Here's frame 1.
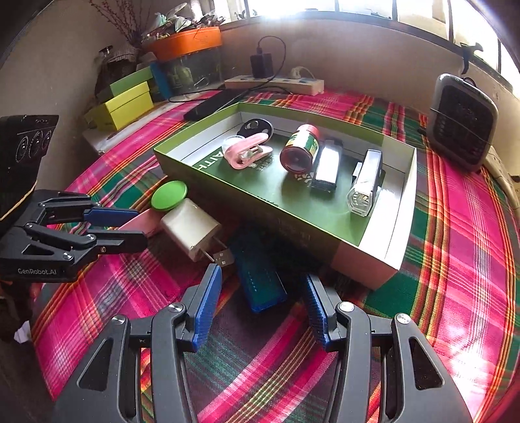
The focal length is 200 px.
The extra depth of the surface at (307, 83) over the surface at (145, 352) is 25.0 centimeters.
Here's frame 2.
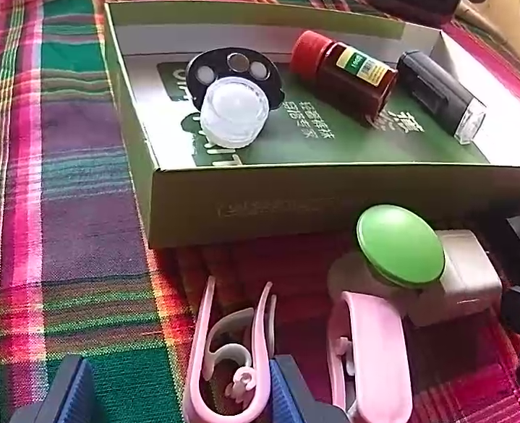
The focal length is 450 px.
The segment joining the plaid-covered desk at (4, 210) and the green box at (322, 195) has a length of 11.8 centimeters.
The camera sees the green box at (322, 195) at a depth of 15.5 centimeters.
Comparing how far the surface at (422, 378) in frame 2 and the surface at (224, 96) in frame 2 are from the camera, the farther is the surface at (224, 96) in frame 2.
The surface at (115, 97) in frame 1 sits 36.4 centimeters from the camera.
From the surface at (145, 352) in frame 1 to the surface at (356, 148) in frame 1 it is 27.0 centimeters.
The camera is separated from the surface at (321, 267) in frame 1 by 12.8 centimeters.
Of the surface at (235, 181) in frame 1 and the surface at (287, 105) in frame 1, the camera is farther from the surface at (287, 105) in frame 1.
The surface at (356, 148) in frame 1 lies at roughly 19.4 centimeters from the camera.
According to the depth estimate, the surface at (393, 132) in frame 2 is 24.2 centimeters from the camera.
